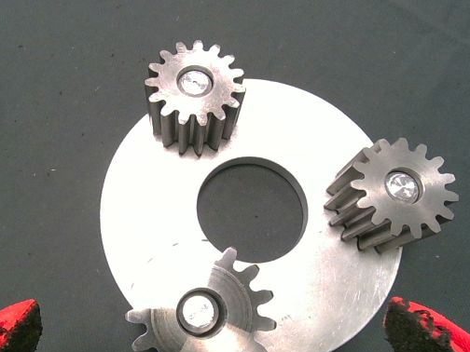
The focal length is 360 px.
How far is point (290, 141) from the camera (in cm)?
17.0
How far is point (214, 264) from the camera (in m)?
0.12
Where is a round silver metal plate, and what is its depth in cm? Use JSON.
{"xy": [329, 286], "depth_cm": 15.5}
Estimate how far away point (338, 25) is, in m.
0.20
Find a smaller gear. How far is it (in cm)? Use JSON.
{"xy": [391, 197], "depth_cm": 13.7}
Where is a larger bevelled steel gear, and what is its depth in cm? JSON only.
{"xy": [202, 326], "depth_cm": 12.2}
